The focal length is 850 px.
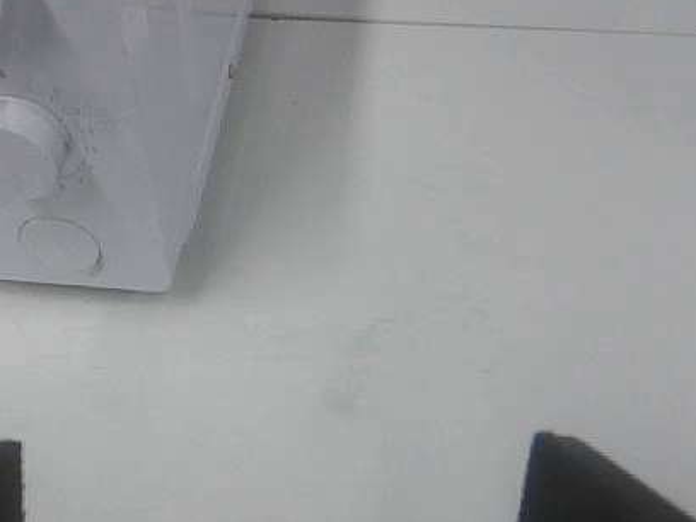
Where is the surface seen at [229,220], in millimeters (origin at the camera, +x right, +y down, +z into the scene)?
(-62, -21, 440)

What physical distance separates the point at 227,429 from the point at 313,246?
0.11 m

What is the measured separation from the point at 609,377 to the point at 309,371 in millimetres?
131

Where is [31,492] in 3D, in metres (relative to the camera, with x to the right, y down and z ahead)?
(-0.128, 0.094, 0.336)

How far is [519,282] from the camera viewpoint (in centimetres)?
41.9

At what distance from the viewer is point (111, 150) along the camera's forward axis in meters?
0.32

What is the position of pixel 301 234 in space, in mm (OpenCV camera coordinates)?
(-24, -14, 435)

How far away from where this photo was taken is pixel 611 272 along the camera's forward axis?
0.43 metres

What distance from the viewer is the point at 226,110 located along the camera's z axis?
1.642 feet

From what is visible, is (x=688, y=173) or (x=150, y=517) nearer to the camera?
(x=150, y=517)

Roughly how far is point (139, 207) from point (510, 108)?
251 mm

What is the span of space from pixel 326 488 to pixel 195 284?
125mm

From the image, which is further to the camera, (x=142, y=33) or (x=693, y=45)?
(x=693, y=45)

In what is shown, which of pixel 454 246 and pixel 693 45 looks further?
pixel 693 45

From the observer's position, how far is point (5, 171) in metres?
0.31

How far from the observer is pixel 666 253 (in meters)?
0.44

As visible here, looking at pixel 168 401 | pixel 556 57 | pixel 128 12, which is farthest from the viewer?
pixel 556 57

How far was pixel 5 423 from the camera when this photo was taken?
0.36 metres

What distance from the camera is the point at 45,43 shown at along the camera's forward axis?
28.5 centimetres

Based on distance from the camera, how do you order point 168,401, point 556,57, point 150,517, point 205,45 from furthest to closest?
point 556,57
point 205,45
point 168,401
point 150,517

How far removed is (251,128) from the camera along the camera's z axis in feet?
1.60

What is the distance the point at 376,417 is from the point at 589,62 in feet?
0.94

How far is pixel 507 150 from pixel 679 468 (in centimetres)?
19.6
